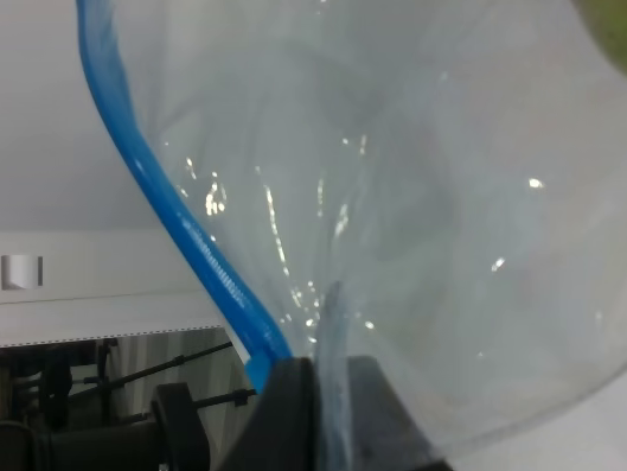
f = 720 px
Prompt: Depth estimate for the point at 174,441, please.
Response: It's roughly 53.0 cm from the lens.

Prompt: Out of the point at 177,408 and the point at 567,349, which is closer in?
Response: The nearer one is the point at 567,349.

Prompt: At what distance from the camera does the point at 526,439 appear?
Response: Maybe 27.2 cm.

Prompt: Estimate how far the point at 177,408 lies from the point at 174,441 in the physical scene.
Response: Somewhere around 2.9 cm.

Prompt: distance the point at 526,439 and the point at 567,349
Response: About 3.9 cm, straight-line.

